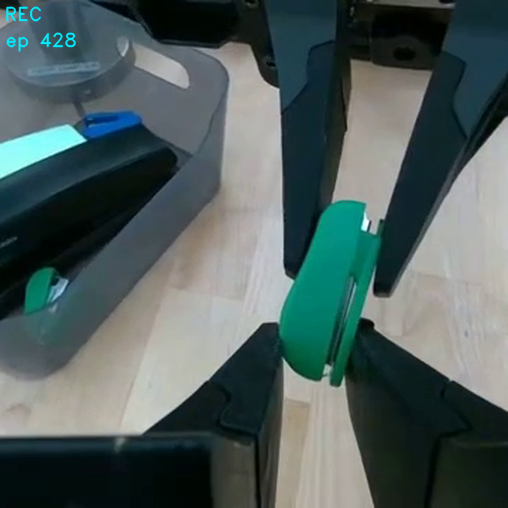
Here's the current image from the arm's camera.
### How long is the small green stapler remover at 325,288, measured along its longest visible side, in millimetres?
I'd guess 37 mm.

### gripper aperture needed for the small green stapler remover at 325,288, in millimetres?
Close to 15 mm.

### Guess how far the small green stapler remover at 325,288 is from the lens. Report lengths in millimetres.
About 93 mm.

